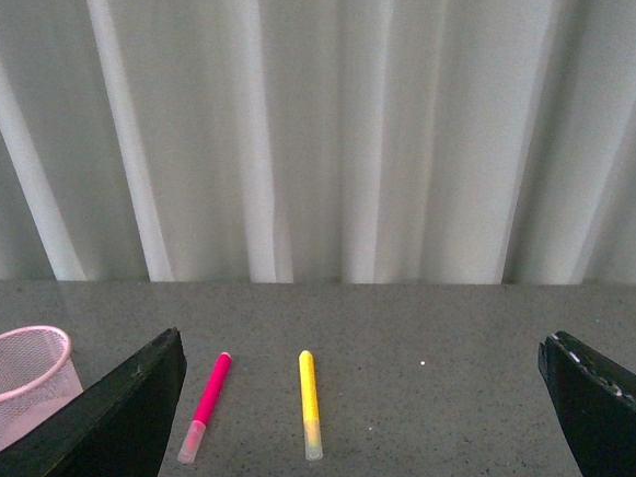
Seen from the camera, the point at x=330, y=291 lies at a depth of 63.1 cm.
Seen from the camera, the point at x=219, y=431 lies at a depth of 41.4 cm.
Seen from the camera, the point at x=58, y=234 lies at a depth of 61.6 cm.
